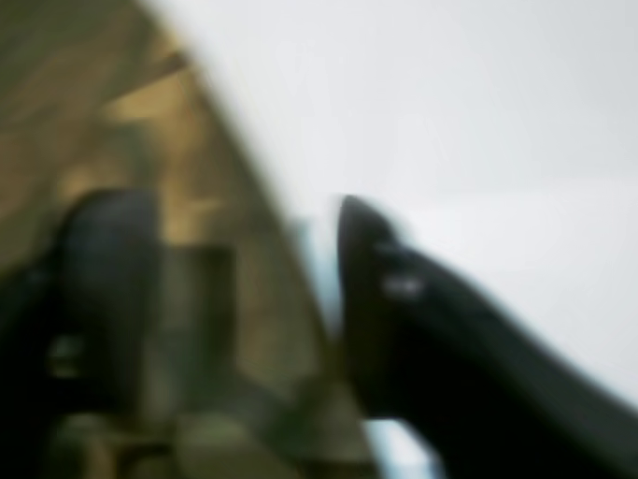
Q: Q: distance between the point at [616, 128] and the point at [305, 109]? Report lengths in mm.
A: Somewhere around 105 millimetres.
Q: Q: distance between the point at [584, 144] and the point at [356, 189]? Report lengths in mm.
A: Somewhere around 79 millimetres.
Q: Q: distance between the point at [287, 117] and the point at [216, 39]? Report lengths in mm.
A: Somewhere around 28 millimetres.
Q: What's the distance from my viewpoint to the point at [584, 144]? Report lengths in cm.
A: 18.2 centimetres, roughly.
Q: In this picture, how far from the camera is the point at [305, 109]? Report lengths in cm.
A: Looks like 15.0 centimetres.
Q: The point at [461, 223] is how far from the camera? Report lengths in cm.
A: I'd estimate 16.7 centimetres.
